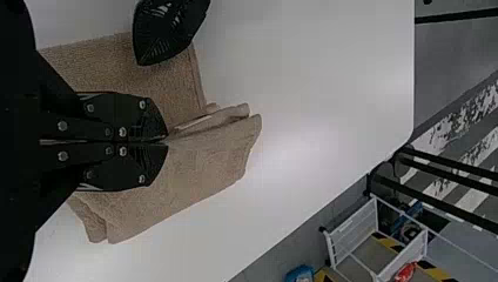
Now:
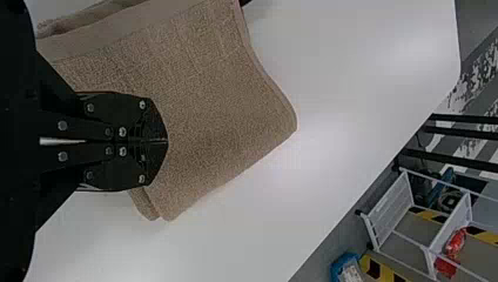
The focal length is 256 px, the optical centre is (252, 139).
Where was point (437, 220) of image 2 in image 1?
[395, 249]
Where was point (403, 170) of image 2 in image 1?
[373, 197]
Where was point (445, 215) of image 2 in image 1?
[403, 246]
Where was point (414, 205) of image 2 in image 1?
[377, 230]
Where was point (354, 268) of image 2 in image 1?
[307, 281]
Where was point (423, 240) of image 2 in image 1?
[375, 267]
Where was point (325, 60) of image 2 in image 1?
[266, 113]
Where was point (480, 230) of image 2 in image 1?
[431, 266]
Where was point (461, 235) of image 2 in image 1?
[411, 268]
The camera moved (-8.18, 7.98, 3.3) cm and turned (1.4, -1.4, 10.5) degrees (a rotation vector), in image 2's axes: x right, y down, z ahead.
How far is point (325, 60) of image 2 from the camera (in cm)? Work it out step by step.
Same point in image 1: (266, 113)
Lens distortion: small
Corrected for the turn = (266, 113) rotated by (-1.4, 1.4, -10.5) degrees = (268, 117)
Parallax in x = 268 - 325 = -57 px
Pixels from centre = 268 - 252 = 16 px
Depth = (focal length * move right - pixels from centre * move ahead) / parallax = (256 * (-8.18) - 16 * 3.3) / (-57) = (-2094.08 - 52.8) / (-57) = -2146.88 / (-57) = 37.7 cm
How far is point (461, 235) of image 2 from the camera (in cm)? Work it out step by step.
Same point in image 1: (411, 268)
Lens distortion: small
Corrected for the turn = (411, 268) rotated by (-1.4, 1.4, -10.5) degrees = (444, 245)
Parallax in x = 444 - 461 = -17 px
Pixels from centre = 444 - 252 = 192 px
Depth = (focal length * move right - pixels from centre * move ahead) / parallax = (256 * (-8.18) - 192 * 3.3) / (-17) = (-2094.08 - 633.6) / (-17) = -2727.68 / (-17) = 160.5 cm
